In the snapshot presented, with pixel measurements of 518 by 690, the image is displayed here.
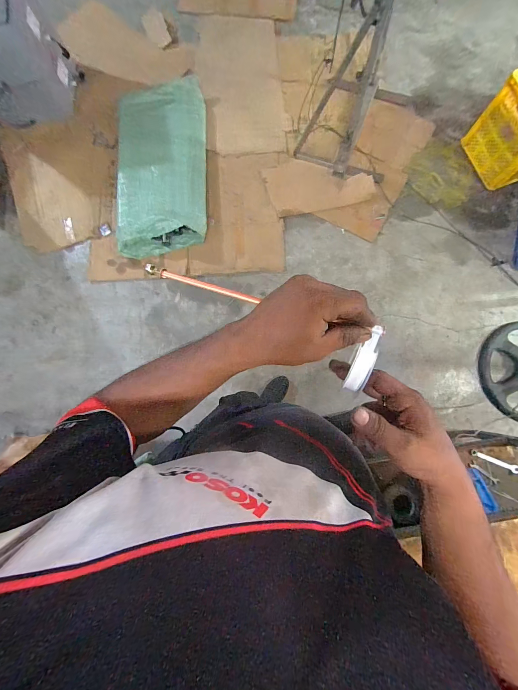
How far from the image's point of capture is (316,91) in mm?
1408

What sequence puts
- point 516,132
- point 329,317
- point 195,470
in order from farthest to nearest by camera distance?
point 516,132
point 329,317
point 195,470

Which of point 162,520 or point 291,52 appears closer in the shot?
point 162,520

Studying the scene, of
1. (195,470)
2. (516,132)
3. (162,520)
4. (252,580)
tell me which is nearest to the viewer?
(162,520)

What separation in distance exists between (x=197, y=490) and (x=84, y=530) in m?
0.067

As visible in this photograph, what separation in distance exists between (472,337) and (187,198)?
153.7 cm

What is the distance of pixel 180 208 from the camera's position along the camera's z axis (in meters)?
1.393

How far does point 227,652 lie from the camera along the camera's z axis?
0.761 feet

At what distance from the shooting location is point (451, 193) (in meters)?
1.438

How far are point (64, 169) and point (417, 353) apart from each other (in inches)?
80.41

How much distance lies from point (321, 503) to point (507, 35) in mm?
2513

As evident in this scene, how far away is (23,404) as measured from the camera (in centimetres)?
135.0

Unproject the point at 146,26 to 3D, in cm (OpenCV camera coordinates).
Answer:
(-64.2, -182.1, 161.5)

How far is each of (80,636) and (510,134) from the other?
1.968 m

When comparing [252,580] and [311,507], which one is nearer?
[311,507]

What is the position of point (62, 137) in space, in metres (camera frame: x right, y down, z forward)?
(-1.062, -1.121, 1.527)

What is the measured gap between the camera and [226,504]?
18.9 cm

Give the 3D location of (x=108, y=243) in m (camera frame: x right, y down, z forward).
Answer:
(-0.786, -0.533, 1.479)

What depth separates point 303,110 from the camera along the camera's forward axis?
57.20 inches

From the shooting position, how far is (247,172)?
4.885 ft

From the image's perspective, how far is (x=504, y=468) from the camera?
1066mm

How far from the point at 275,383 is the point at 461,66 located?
6.248 ft
